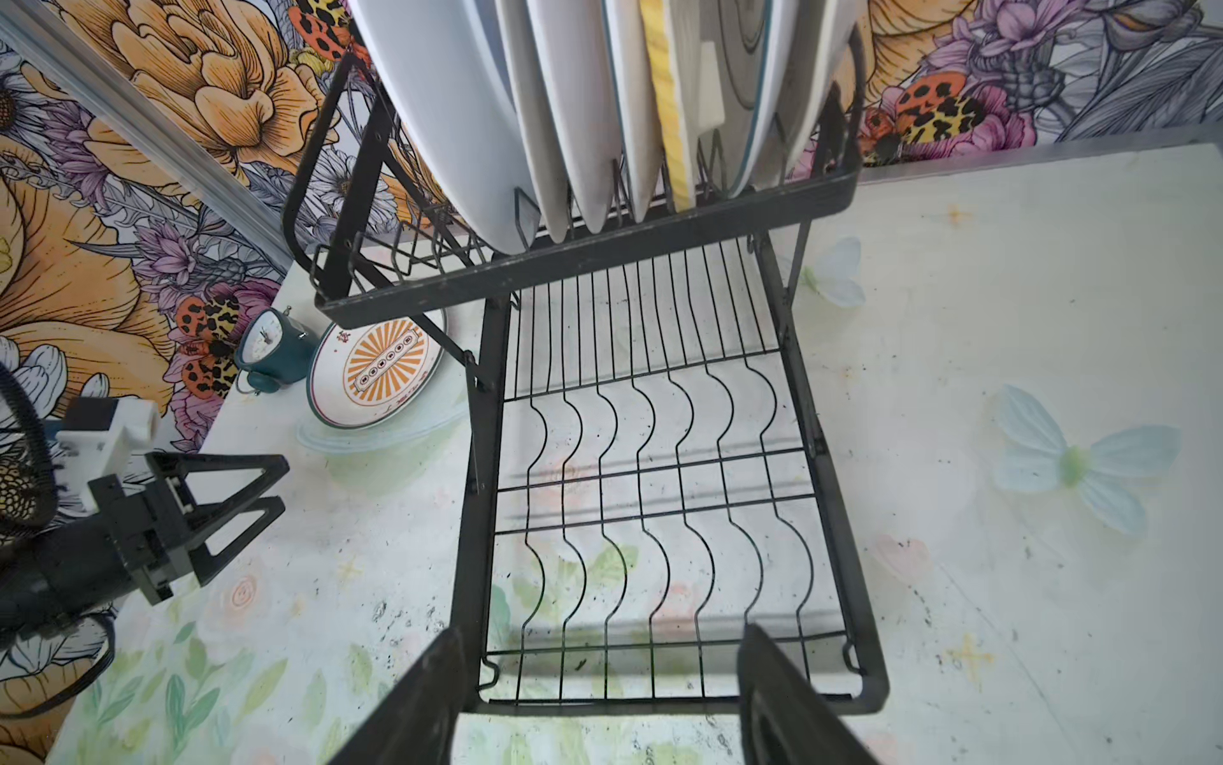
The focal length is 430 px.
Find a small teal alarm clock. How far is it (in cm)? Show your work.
Position in the image: (274, 357)
Edge pixels: (244, 333), (306, 375)
Size in pixels = √((306 - 244)² + (375 - 333)²) = 75 px
Real size ≈ 9.5 cm
Depth = focal length × real size / size in pixels = 430 × 9.5 / 75 = 54.5 cm
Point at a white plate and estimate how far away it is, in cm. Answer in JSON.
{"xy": [418, 36], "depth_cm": 14.1}
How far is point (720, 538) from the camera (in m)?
0.352
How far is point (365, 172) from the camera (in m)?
0.277
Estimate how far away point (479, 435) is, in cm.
39.2
